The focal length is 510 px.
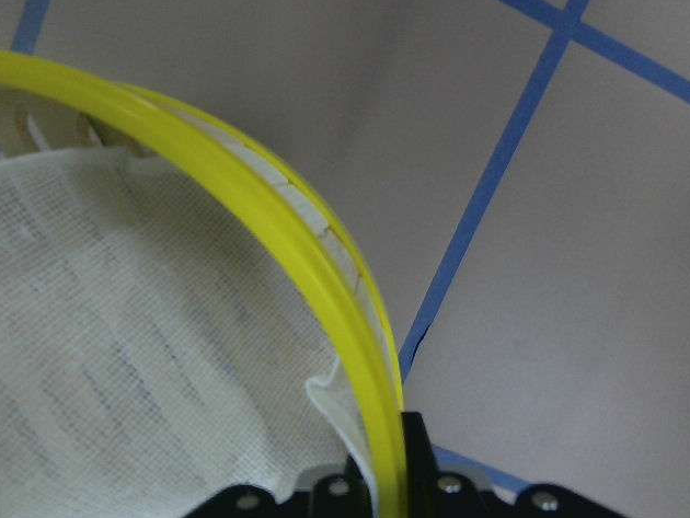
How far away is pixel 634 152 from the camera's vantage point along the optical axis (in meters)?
0.26

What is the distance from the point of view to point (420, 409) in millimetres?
287

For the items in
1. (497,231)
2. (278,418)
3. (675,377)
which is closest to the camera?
(278,418)

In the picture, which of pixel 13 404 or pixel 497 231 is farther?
pixel 497 231

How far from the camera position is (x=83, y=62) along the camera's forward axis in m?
0.24

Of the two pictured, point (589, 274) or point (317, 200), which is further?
point (589, 274)

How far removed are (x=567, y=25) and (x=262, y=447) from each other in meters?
0.24

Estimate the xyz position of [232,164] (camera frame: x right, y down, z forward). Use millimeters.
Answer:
(-25, -21, 112)

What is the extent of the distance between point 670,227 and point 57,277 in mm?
291

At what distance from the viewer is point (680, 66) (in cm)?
25.5

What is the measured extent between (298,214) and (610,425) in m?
0.27

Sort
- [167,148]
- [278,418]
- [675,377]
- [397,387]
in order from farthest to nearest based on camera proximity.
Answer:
[675,377], [278,418], [397,387], [167,148]

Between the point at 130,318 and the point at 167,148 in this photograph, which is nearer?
the point at 167,148

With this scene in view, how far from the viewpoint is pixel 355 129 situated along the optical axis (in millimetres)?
255

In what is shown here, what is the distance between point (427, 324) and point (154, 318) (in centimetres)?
15.7

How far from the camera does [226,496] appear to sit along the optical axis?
109 mm

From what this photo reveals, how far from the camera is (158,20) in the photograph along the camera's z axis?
241mm

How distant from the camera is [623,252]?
27.4 centimetres

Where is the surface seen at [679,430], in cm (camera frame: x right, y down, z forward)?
(19.9, 10.2, 29.7)

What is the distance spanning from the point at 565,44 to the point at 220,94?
174 millimetres

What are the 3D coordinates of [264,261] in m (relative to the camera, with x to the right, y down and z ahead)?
(-0.025, 0.001, 0.155)

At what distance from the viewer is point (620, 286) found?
0.912ft
